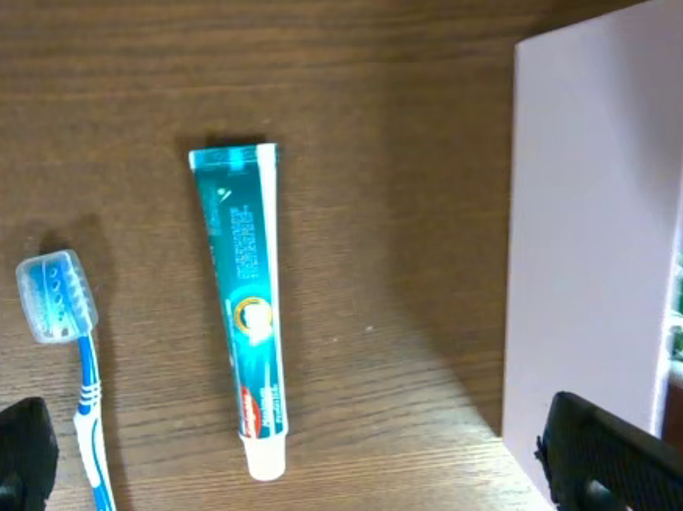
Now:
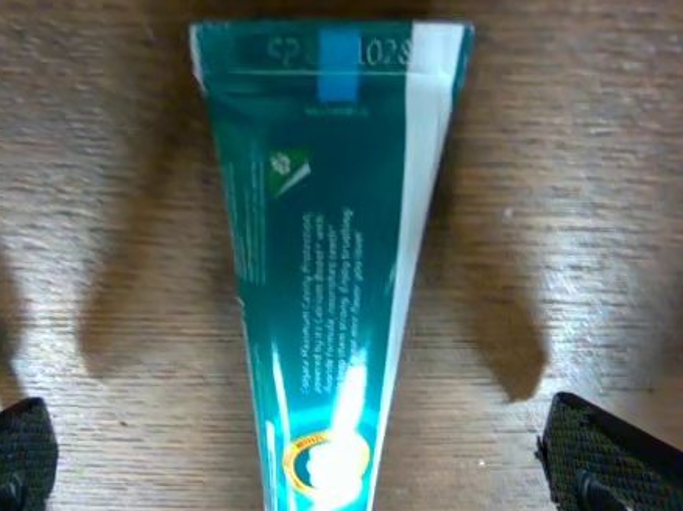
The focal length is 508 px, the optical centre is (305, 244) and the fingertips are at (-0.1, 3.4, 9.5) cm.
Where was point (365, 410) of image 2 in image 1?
[265, 287]
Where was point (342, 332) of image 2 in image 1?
[250, 251]
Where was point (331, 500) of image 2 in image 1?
[257, 336]
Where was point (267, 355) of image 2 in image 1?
[223, 265]
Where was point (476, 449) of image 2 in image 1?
[330, 331]
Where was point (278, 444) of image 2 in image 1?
[231, 308]
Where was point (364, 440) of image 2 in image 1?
[267, 303]
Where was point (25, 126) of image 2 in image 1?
[125, 195]
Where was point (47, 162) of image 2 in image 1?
[133, 208]
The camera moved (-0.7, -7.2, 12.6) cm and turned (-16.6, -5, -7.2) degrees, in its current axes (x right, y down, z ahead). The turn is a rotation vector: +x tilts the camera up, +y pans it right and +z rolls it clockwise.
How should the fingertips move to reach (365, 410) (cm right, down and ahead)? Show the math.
Match in image 1: (265, 287)
Lens distortion: small
Corrected for the turn = (265, 287) rotated by (16.6, 5, 7.2) degrees = (314, 136)
Shift in y = 136 − 410 = -274 px
Pixels from centre = 136 − 244 = -108 px
Depth = (focal length × move down − pixels from centre × move ahead) ÷ shift = (508 × (-7.2) − (-108) × 12.6) ÷ (-274) = (-3657.6 − (-1360.8)) ÷ (-274) = -2296.8 ÷ (-274) = 8.4 cm
Right of the camera = (x − centre x) × depth ÷ focal length = (365 − 305) × 8.4 ÷ 508 = 1.0 cm
Down from the camera = (y − centre y) × depth ÷ focal length = (410 − 244) × 8.4 ÷ 508 = 2.7 cm
From the fingertips = (right, down, depth) − fingertips = (1.0, 2.7, 8.4) − (-0.1, 3.4, 9.5) = (1.1, -0.7, -1.1) cm
Would closing now pinch that exact spot? maybe
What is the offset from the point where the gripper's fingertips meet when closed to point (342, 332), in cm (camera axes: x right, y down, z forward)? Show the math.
Match in image 1: (250, 251)
Lens distortion: small
Corrected for the turn = (250, 251) rotated by (16.6, 5, 7.2) degrees = (302, 96)
Shift in y = 96 − 332 = -236 px
Pixels from centre = 96 − 244 = -148 px
Depth = (focal length × move down − pixels from centre × move ahead) ÷ shift = (508 × (-7.2) − (-148) × 12.6) ÷ (-236) = (-3657.6 − (-1864.8)) ÷ (-236) = -1792.8 ÷ (-236) = 7.6 cm
Right of the camera = (x − centre x) × depth ÷ focal length = (342 − 305) × 7.6 ÷ 508 = 0.6 cm
Down from the camera = (y − centre y) × depth ÷ focal length = (332 − 244) × 7.6 ÷ 508 = 1.3 cm
From the fingertips = (right, down, depth) − fingertips = (0.6, 1.3, 7.6) − (-0.1, 3.4, 9.5) = (0.7, -2.1, -1.9) cm
Would closing now pinch that exact spot? no
